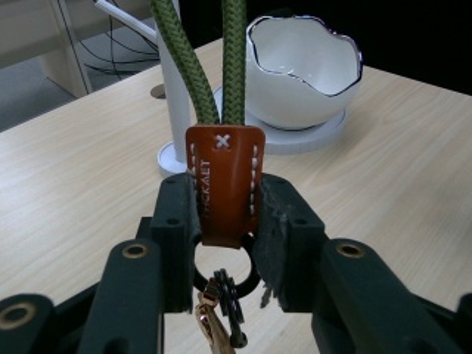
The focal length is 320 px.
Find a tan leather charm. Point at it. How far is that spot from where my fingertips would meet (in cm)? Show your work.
Where the fingertips would meet: at (225, 198), depth ≈ 11.4 cm
Tan leather charm: at (224, 146), depth ≈ 8.8 cm
Ahead = object depth − fingertip depth = 8.8 − 11.4 = -2.6 cm
Right of the fingertips ≈ -0.2 cm
Down from the fingertips ≈ -1.6 cm
Straight-line distance = √(ahead² + right² + down²) = √((-2.6)² + (-0.2)² + (-1.6)²) = 3.1 cm
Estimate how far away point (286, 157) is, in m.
0.35
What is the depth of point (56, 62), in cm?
210.6
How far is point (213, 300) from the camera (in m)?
0.10
